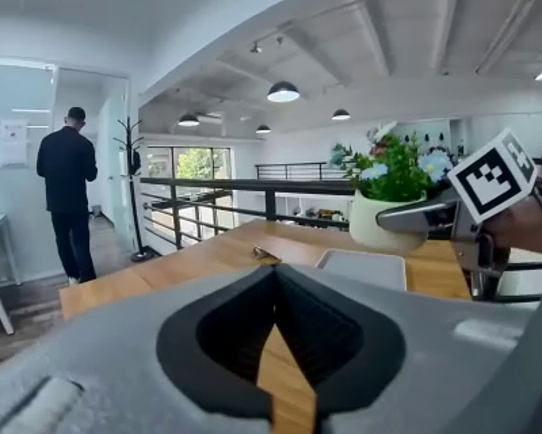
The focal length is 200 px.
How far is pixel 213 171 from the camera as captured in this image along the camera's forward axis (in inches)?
303.23

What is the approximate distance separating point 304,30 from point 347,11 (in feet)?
3.245

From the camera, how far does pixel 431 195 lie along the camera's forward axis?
21.8 centimetres

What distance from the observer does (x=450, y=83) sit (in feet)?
12.797

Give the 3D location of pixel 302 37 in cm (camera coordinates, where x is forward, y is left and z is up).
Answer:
(307.4, -64.5, 357.8)

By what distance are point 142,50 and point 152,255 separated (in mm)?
2865

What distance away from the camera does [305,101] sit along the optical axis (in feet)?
21.063

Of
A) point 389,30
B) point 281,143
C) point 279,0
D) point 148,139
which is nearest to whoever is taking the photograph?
point 279,0

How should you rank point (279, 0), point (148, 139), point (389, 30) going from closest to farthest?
point (279, 0) < point (389, 30) < point (148, 139)

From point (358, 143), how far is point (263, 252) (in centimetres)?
681.0

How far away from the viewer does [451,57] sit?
3.080 metres

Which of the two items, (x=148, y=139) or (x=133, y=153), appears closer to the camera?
(x=133, y=153)

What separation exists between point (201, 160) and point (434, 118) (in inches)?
316.69

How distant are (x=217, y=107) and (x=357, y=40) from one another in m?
4.807

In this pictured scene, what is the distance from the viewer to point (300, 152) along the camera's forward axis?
7.453 metres

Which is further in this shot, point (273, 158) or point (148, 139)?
point (273, 158)

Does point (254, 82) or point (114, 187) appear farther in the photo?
point (254, 82)

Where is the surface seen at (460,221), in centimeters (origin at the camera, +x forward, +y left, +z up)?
(17.4, -19.8, -1.7)

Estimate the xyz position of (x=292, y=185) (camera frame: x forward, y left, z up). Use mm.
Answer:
(1262, -131, 196)

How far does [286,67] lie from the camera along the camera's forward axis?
430.0 cm

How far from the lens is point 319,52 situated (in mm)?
3656

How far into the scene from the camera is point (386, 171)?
0.836 feet

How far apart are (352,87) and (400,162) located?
700.8cm
